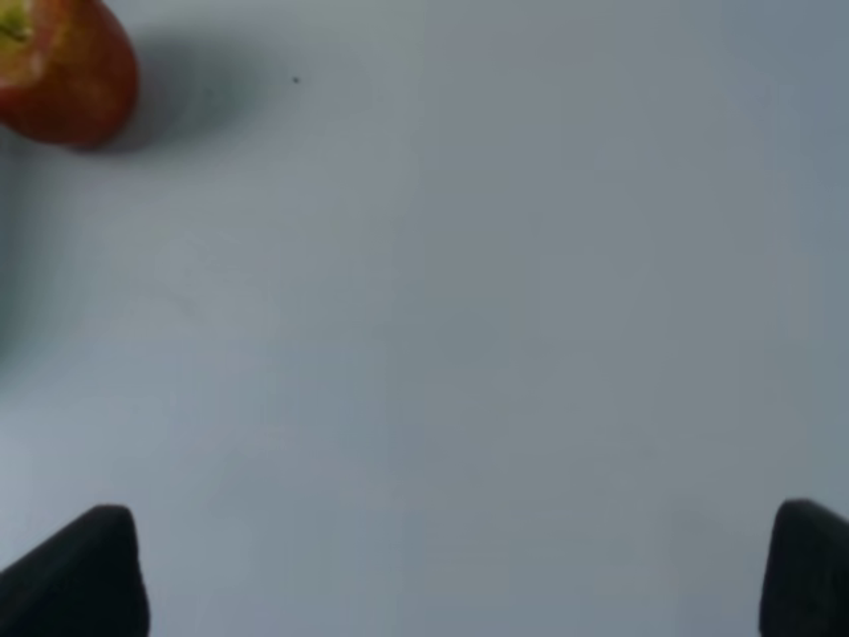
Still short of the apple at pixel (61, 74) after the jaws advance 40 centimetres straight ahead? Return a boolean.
False
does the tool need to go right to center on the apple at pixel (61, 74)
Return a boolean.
False
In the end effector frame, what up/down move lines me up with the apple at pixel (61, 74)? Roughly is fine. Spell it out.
Up by three centimetres.
